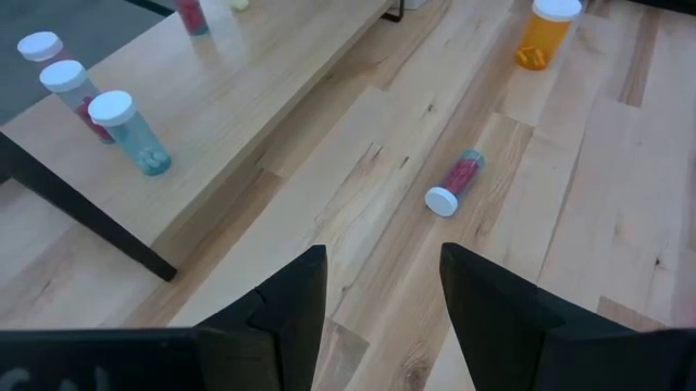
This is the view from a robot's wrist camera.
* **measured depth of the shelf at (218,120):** 298 millimeters
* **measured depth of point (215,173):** 268 millimeters
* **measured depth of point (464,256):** 94 millimeters
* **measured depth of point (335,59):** 351 millimeters
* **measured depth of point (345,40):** 356 millimeters
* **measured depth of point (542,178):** 317 millimeters
